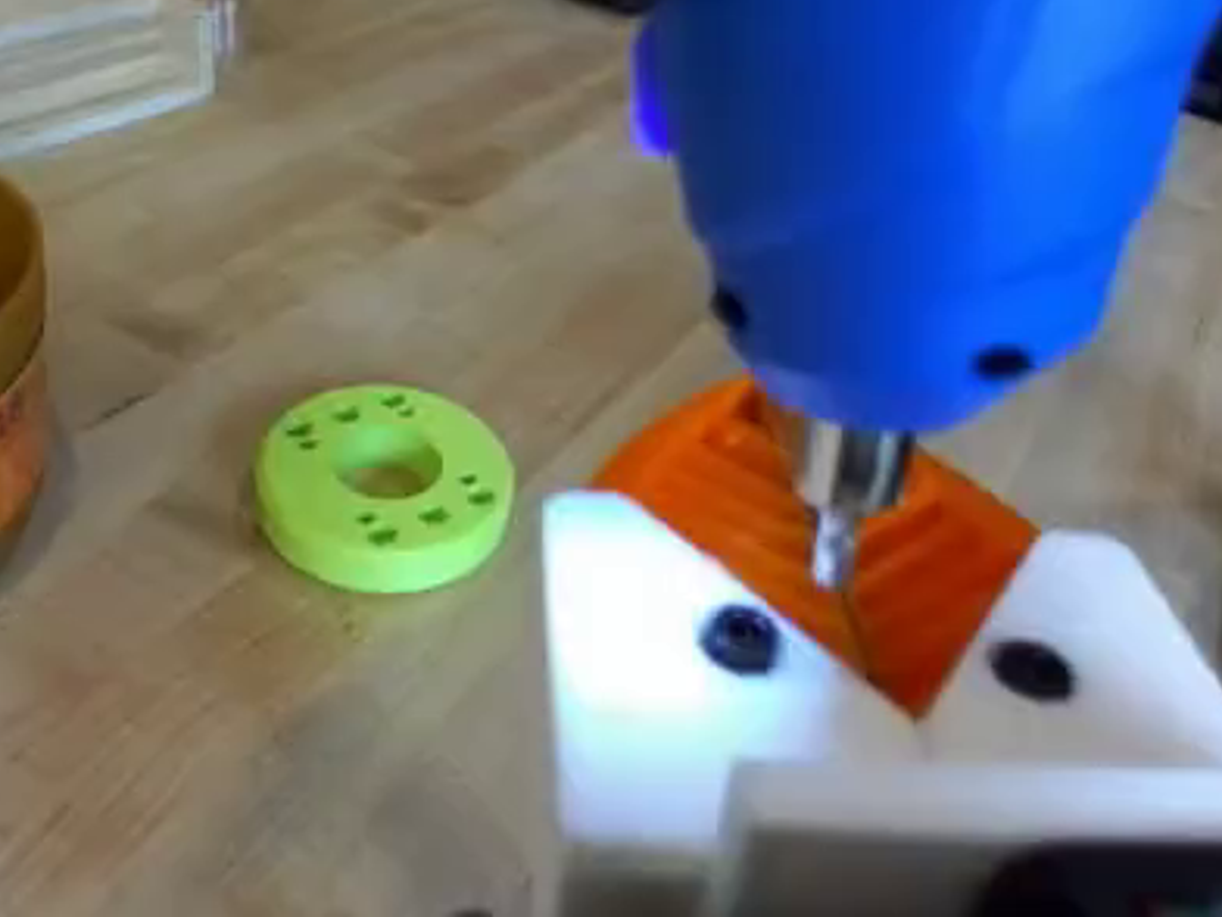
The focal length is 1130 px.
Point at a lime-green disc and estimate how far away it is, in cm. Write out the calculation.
Location: (384, 466)
Endpoints: (257, 488), (512, 488)
Size in pixels = 512 − 257 = 255 px
True size ≈ 8.5 cm
Depth = focal length × true size / size in pixels = 1130 × 8.5 / 255 = 37.7 cm
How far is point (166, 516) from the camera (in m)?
0.38
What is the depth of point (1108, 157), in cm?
7.9
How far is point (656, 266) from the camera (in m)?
0.56
